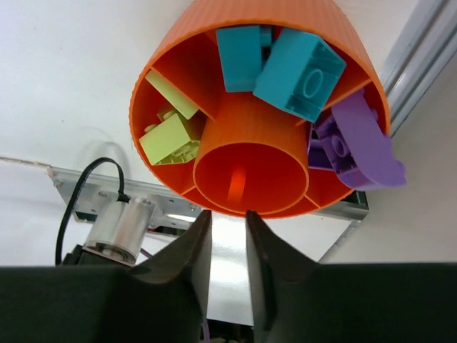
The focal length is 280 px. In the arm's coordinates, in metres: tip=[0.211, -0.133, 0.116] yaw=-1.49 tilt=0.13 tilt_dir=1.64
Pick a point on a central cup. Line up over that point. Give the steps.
Central cup: at (250, 171)
Going straight down, the gripper lands at: (248, 81)
Gap right in the picture ≈ 0.009 m
Gap up in the picture ≈ -0.017 m
Picture right, in the arm's axes = (cos(yaw), sin(yaw)) = (cos(-1.49), sin(-1.49)) = (0.081, -0.997)
Picture up, in the arm's axes = (-sin(yaw), cos(yaw)) = (0.997, 0.081)
Move = gap right × picture right + gap up × picture up = 0.009 × (0.081, -0.997) + (-0.017) × (0.997, 0.081) = (-0.016, -0.010) m
Target = tip + move = (0.211, -0.133) + (-0.016, -0.010) = (0.195, -0.143) m
Length of the move = √((-0.016)² + (-0.010)²) = 0.019 m
Lined up before the move (within 0.02 m)? 0.019 < 0.02, so yes
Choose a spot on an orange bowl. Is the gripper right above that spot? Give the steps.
Orange bowl: at (264, 13)
Going straight down, the gripper lands at: (248, 81)
Gap right in the picture ≈ 0.010 m
Gap up in the picture ≈ 0.083 m
Picture right, in the arm's axes = (cos(yaw), sin(yaw)) = (cos(-1.49), sin(-1.49)) = (0.081, -0.997)
Picture up, in the arm's axes = (-sin(yaw), cos(yaw)) = (0.997, 0.081)
Move = gap right × picture right + gap up × picture up = 0.010 × (0.081, -0.997) + 0.083 × (0.997, 0.081) = (0.084, -0.003) m
Target = tip + move = (0.211, -0.133) + (0.084, -0.003) = (0.295, -0.136) m
Length of the move = √(0.084² + (-0.003)²) = 0.084 m
Lined up (within 0.02 m)? 0.084 ≥ 0.02, so no
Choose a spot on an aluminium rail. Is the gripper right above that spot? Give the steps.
Aluminium rail: at (421, 50)
Going straight down, the gripper lands at: (248, 81)
Gap right in the picture ≈ 0.136 m
Gap up in the picture ≈ 0.026 m
Picture right, in the arm's axes = (cos(yaw), sin(yaw)) = (cos(-1.49), sin(-1.49)) = (0.081, -0.997)
Picture up, in the arm's axes = (-sin(yaw), cos(yaw)) = (0.997, 0.081)
Move = gap right × picture right + gap up × picture up = 0.136 × (0.081, -0.997) + 0.026 × (0.997, 0.081) = (0.037, -0.133) m
Target = tip + move = (0.211, -0.133) + (0.037, -0.133) = (0.248, -0.266) m
Length of the move = √(0.037² + (-0.133)²) = 0.138 m
Lined up (within 0.02 m)? 0.138 ≥ 0.02, so no
